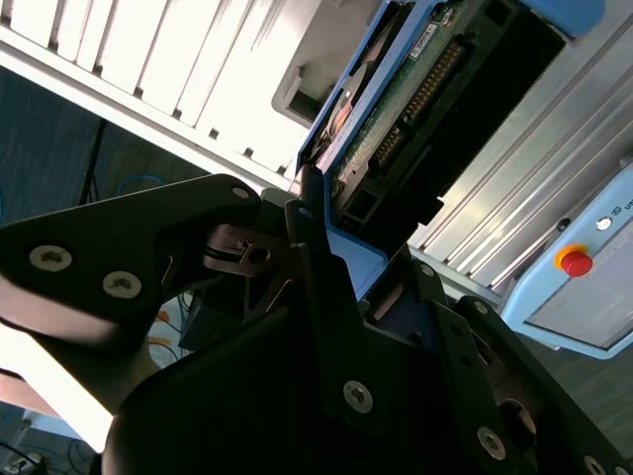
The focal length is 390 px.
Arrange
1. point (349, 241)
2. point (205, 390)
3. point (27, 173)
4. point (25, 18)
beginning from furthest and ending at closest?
1. point (27, 173)
2. point (25, 18)
3. point (349, 241)
4. point (205, 390)

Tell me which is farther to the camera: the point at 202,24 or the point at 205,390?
the point at 202,24

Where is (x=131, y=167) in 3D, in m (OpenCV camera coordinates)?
(-0.617, -0.225, 1.300)

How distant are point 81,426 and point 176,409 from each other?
0.022m

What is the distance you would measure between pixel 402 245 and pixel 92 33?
36.4 centimetres

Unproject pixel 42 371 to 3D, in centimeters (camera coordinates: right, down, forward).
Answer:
(-4.8, 2.4, 6.7)

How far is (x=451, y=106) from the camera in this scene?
0.400 feet

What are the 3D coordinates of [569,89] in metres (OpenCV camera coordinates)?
(0.251, -0.144, 0.383)

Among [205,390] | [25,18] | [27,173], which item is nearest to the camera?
[205,390]

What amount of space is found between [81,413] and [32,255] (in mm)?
28

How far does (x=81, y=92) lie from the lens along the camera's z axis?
376 mm

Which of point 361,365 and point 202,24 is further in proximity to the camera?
point 202,24

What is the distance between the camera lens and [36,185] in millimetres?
1336

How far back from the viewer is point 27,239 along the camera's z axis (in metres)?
0.070

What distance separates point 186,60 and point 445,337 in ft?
1.196

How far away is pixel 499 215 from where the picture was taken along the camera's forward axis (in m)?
0.460

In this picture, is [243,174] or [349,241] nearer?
[349,241]

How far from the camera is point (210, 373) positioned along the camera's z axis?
0.066 m

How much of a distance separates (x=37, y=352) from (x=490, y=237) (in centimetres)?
48.8

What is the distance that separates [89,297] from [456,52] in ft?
0.378

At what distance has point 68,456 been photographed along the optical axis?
2020 mm

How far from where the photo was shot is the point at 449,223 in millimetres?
465

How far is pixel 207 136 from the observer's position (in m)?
0.405
